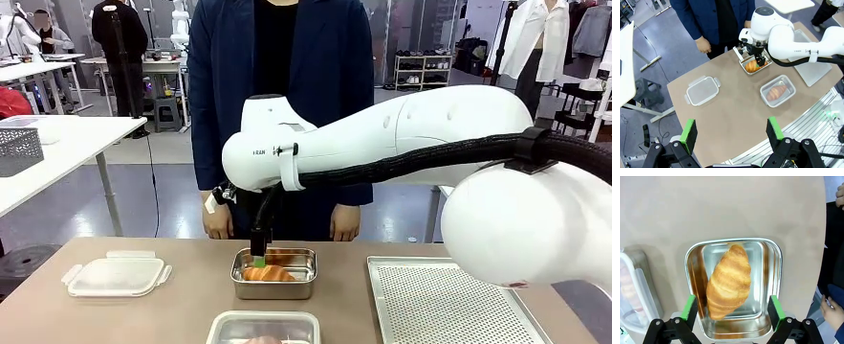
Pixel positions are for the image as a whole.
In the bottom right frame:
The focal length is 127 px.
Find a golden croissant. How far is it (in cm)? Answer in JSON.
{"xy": [729, 281], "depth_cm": 17.4}
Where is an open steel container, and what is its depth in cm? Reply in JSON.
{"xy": [774, 277], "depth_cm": 18.4}
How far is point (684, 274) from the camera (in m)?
0.224
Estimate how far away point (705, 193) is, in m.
0.178
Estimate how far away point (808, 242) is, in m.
0.205
